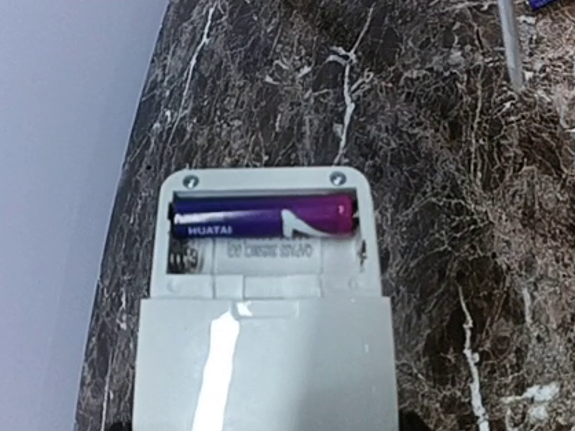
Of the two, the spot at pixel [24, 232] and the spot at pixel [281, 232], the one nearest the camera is the spot at pixel [281, 232].
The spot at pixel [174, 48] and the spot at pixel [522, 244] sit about 509 mm from each other.
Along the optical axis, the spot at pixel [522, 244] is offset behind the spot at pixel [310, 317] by 114 mm.
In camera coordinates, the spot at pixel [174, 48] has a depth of 580 mm.
